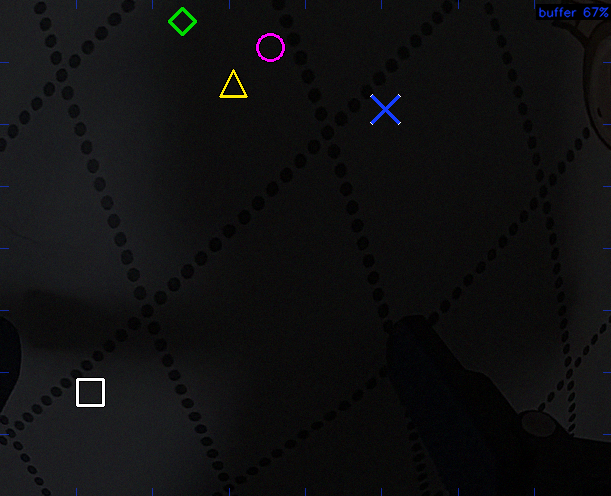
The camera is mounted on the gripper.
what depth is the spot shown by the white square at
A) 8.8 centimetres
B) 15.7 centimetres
B
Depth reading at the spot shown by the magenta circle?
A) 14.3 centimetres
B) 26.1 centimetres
A
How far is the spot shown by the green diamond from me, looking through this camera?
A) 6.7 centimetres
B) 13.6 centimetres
B
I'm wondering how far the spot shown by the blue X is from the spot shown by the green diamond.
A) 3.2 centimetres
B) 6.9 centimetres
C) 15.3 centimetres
B
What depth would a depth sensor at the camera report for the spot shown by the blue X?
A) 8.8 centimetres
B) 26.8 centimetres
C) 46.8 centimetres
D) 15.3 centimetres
D
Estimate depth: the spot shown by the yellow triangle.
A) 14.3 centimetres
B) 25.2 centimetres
A
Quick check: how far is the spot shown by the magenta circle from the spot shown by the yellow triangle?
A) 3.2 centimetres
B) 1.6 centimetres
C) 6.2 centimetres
B
